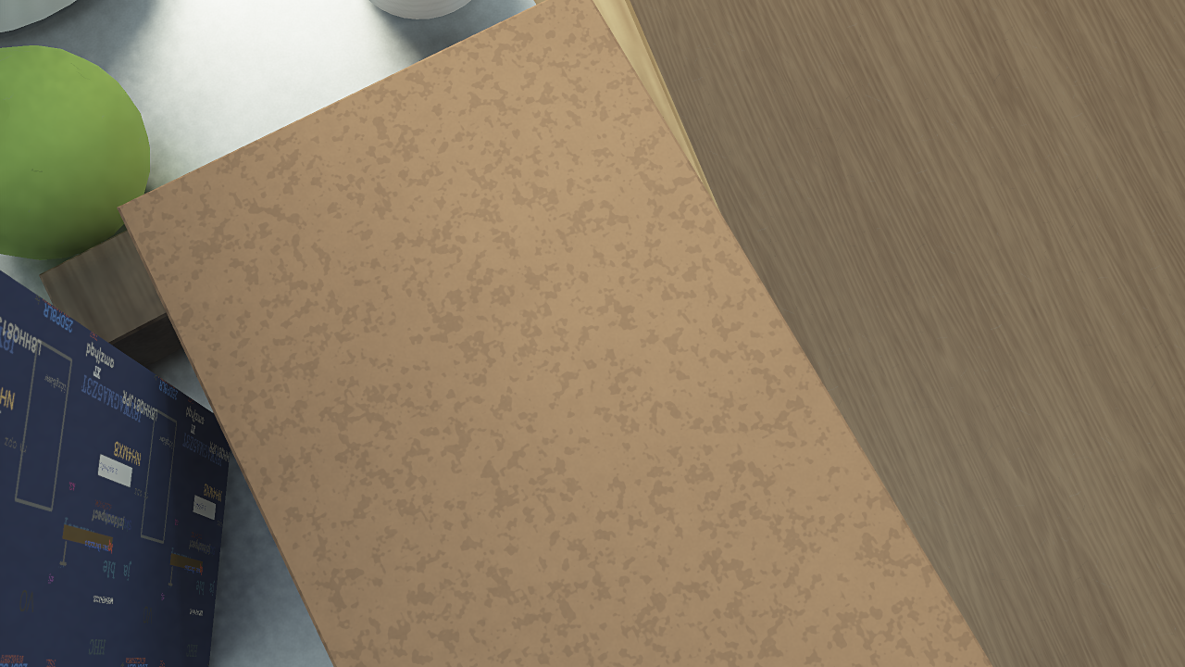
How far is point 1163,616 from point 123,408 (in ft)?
3.86

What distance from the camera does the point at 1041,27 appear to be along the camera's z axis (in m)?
1.39

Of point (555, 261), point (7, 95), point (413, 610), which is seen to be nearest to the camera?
point (413, 610)

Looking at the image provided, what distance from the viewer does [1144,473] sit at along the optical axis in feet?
4.16

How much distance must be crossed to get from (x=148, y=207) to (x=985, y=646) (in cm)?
108.0

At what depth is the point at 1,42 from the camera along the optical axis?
1.383ft

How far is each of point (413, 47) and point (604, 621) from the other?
21.3 cm

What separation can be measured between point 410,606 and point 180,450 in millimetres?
85

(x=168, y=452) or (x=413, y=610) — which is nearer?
(x=413, y=610)

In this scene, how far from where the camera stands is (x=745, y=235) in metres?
1.33

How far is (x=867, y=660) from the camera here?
11.73 inches

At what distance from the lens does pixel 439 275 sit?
322 millimetres

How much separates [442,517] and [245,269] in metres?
0.08

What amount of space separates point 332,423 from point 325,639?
0.171 ft

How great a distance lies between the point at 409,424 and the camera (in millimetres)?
312

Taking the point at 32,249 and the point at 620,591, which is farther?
the point at 32,249

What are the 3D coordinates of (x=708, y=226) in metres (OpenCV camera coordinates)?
(0.030, -0.028, 0.326)

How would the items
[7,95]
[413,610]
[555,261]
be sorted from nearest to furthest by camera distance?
[413,610] < [555,261] < [7,95]

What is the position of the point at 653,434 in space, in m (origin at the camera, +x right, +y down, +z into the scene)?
(0.015, 0.025, 0.312)

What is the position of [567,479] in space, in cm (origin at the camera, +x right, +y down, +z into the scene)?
(-0.6, 3.6, 30.9)

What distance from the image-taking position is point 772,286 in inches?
51.84

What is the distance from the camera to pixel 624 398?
0.31 m
